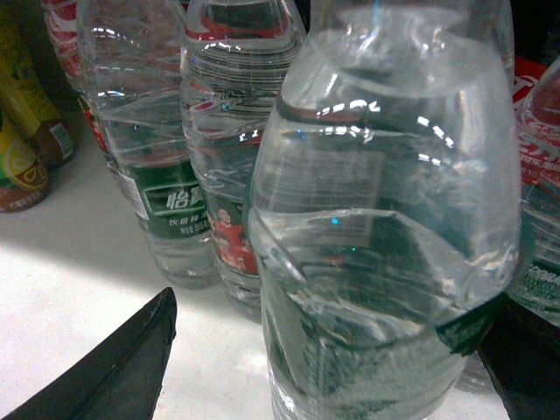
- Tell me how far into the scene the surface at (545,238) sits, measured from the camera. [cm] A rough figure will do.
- 13 cm
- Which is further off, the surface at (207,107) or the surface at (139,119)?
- the surface at (139,119)
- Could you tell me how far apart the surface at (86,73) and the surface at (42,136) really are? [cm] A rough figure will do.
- 24 cm
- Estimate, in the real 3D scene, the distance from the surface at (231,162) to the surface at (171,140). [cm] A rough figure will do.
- 5 cm
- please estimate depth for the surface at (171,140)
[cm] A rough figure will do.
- 18 cm
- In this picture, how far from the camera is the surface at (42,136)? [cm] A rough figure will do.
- 35 cm
